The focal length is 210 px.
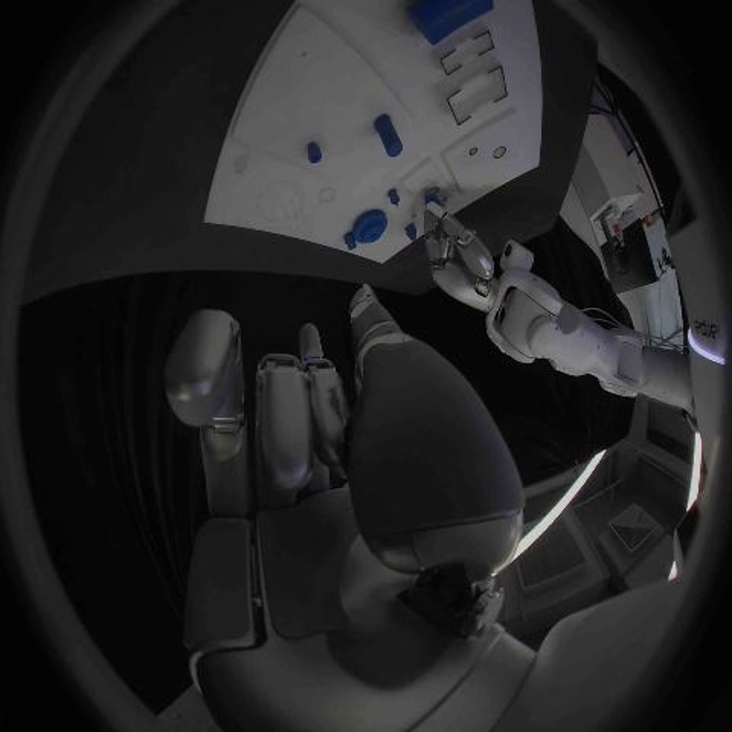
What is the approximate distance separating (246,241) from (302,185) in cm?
11.7

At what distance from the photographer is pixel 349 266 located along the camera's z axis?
462 mm

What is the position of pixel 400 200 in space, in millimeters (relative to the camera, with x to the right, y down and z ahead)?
(64, -212, 288)

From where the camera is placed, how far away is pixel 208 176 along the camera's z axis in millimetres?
146

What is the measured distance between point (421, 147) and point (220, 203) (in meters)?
0.252

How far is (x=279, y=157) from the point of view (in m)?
0.164

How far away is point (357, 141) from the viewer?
16.3 cm

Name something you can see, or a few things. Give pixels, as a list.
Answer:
- board (292, 121)

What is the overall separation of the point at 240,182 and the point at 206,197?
0.149ft

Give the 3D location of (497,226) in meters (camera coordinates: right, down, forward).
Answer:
(0.361, -0.292, 0.422)

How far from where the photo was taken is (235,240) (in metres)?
0.248

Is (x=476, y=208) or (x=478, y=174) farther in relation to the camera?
(x=476, y=208)

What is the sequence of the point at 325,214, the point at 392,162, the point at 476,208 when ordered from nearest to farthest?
the point at 392,162 → the point at 325,214 → the point at 476,208

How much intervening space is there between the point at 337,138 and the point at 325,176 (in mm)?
46

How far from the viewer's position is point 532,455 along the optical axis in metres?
0.890

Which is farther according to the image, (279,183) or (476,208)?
(476,208)

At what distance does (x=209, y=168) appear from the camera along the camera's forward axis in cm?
14.0

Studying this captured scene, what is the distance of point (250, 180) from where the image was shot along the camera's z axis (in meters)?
0.174
